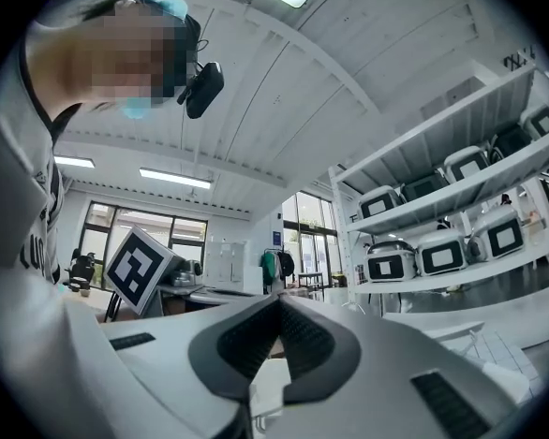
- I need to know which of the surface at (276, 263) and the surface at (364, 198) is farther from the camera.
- The surface at (276, 263).
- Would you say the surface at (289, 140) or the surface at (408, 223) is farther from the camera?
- The surface at (289, 140).
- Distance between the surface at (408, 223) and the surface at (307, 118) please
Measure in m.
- 1.53 meters.
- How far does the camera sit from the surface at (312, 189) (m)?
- 4.38 meters.
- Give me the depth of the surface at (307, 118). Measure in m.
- 1.47 meters.
